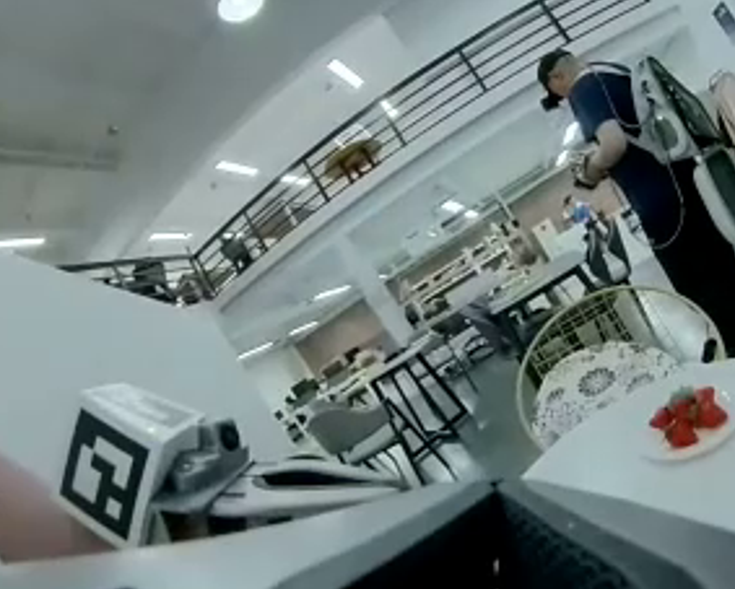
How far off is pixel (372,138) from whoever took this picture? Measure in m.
5.20 metres

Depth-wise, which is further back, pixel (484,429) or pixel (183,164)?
pixel (183,164)

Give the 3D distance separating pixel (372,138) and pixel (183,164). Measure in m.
2.92 metres

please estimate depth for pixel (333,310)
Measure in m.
5.84 metres

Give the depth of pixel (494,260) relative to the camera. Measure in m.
4.55 metres

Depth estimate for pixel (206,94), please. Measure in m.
5.19 metres

